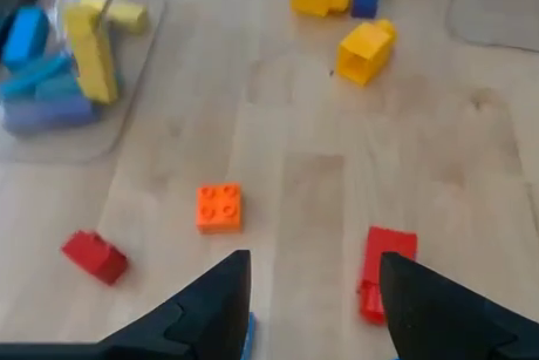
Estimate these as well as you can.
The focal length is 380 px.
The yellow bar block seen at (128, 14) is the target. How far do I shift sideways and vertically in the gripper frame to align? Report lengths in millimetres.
161 mm to the left and 108 mm up

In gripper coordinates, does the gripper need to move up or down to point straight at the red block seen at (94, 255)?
down

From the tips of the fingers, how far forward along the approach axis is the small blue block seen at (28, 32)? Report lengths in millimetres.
about 314 mm

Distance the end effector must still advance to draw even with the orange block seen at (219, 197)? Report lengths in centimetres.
about 16.6 cm

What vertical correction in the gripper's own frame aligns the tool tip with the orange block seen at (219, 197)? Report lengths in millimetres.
32 mm down

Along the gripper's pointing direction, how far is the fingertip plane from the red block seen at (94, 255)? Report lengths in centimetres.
about 12.7 cm

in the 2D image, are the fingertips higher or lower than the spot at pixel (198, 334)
higher

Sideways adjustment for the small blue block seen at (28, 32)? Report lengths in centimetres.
26.3 cm to the left

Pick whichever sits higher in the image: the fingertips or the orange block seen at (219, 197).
the orange block seen at (219, 197)

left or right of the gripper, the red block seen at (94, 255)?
left

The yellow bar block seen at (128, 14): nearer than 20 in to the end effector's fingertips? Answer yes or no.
yes

